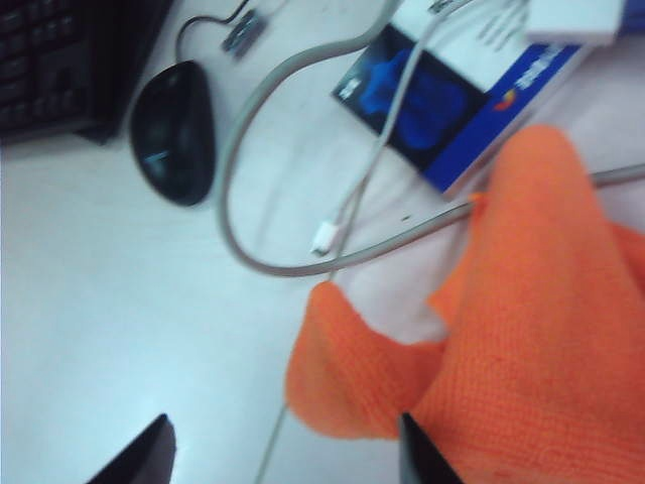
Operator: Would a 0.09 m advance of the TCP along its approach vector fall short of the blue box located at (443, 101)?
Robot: yes
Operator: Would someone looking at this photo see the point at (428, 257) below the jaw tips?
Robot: no
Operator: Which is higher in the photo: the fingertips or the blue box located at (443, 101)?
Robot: the blue box located at (443, 101)
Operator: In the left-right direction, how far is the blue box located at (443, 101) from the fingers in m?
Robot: 0.07 m right
